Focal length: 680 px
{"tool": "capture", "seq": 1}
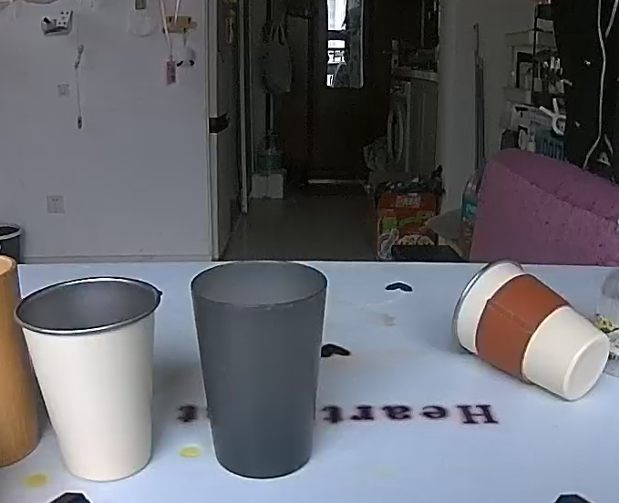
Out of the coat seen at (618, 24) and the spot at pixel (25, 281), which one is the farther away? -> the coat seen at (618, 24)
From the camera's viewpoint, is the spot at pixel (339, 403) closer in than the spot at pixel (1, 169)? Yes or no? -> yes
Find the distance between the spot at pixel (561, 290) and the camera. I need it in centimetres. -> ~69.6 centimeters
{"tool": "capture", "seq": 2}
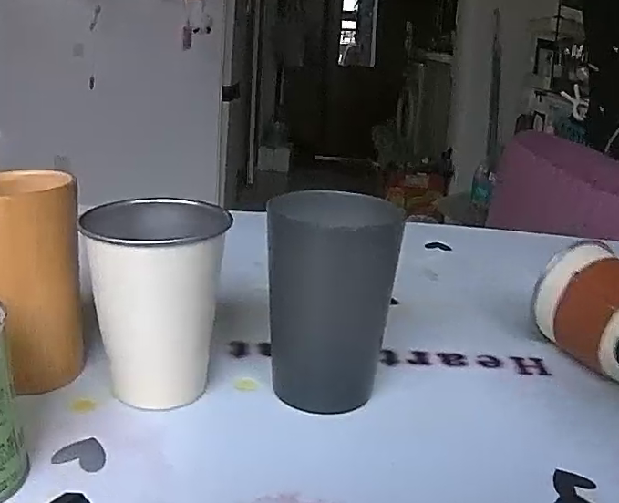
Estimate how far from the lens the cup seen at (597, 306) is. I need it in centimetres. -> ~41.3 centimeters
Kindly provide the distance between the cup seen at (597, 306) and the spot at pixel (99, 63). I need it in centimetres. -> ~278.5 centimeters
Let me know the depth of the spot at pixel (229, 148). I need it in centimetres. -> ~315.0 centimeters
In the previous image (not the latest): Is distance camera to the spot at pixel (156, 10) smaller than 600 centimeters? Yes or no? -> yes
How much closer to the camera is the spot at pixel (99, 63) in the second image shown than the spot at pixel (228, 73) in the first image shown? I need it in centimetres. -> 50.6 centimeters
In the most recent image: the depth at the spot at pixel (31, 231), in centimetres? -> ~34.4 centimeters
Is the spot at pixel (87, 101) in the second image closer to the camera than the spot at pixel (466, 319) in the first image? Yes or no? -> no
